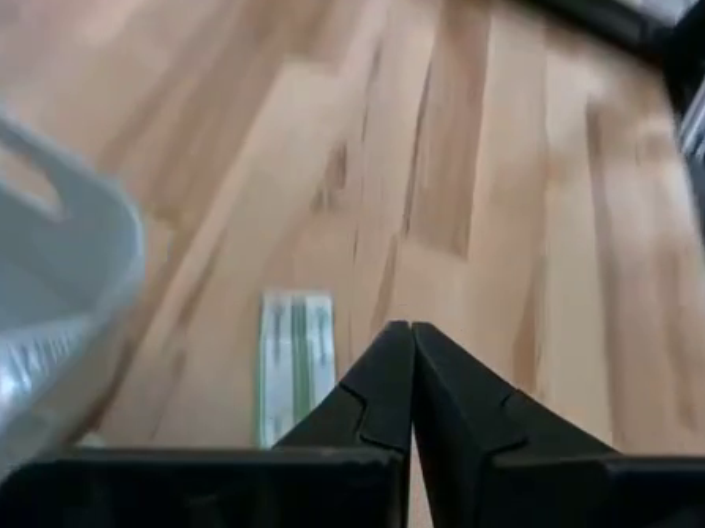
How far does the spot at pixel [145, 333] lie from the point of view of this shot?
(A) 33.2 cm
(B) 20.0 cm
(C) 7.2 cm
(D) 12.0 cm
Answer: B
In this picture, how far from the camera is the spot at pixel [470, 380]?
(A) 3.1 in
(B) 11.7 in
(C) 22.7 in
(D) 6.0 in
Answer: A
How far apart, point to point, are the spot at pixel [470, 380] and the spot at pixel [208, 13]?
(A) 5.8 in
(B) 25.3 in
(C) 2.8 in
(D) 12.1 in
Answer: D
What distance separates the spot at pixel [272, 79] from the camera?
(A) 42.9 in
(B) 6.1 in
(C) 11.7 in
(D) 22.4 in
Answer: C
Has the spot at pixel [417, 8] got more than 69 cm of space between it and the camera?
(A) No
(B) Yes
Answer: A
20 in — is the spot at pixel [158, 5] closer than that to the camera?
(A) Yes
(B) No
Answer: A
